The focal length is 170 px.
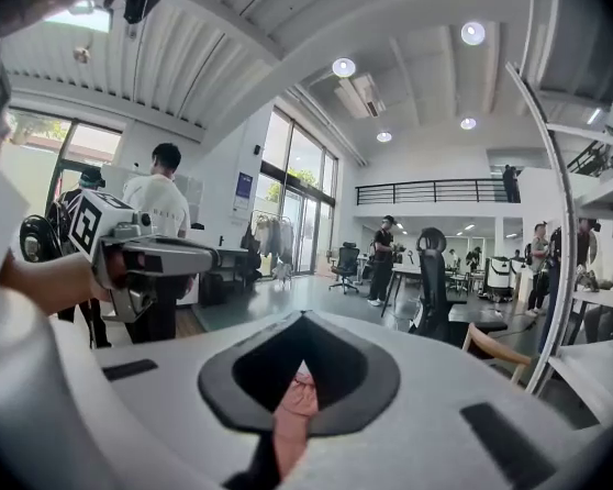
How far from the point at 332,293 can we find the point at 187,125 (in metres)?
4.225

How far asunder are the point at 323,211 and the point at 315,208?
1.358 feet

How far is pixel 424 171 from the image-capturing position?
5.052 metres

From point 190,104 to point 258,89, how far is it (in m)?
1.267

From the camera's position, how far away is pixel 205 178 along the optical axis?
2400 mm

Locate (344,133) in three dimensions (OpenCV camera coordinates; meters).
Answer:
(1.378, -3.946, 5.060)

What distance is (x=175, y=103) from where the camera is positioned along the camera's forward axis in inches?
55.81

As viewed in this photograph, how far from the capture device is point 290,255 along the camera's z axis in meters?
3.864

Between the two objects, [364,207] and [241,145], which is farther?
[364,207]

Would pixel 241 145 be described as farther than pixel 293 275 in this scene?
No

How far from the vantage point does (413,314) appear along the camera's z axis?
248.1 centimetres

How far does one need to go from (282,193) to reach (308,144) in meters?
2.167

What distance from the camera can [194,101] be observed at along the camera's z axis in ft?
4.797

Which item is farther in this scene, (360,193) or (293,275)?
(360,193)

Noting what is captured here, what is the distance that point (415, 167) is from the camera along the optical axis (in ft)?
17.175

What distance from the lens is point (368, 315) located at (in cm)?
247.5

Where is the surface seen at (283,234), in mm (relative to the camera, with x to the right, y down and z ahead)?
(-509, -234, 3704)

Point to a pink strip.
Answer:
(293, 415)
